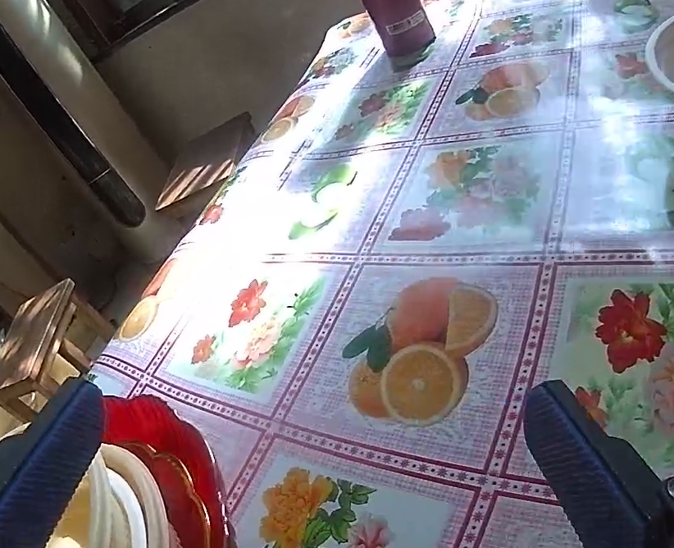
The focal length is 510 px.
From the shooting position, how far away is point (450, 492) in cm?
19.9

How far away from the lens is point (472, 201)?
0.317 m

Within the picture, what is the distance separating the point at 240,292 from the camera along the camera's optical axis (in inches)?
14.54

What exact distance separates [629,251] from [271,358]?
0.215 metres

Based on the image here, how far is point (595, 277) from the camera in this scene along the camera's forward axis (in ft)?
0.769

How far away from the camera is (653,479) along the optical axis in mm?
70

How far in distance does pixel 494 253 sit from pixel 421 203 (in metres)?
0.079

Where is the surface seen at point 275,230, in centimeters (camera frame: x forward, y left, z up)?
(40.2, 4.9, 3.5)

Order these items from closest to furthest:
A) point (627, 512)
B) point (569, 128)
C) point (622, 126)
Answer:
point (627, 512) < point (622, 126) < point (569, 128)

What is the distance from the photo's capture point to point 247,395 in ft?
0.968

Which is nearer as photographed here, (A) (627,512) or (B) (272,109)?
(A) (627,512)

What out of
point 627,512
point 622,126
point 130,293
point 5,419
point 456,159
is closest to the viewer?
point 627,512

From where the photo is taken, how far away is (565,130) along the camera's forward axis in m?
0.318

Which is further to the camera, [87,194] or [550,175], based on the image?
[87,194]

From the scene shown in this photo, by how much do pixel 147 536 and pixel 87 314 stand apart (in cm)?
130.8

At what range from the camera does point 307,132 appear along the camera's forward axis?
1.601ft

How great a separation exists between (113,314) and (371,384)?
1.993 metres

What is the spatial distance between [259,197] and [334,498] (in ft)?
0.947

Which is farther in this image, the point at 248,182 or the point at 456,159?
the point at 248,182

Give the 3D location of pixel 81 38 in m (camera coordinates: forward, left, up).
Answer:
(1.727, 1.052, 0.958)

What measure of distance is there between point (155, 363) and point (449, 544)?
0.246m

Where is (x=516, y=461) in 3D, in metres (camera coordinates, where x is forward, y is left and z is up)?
(0.195, -0.076, -0.080)

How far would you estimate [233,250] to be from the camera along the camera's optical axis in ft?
1.335
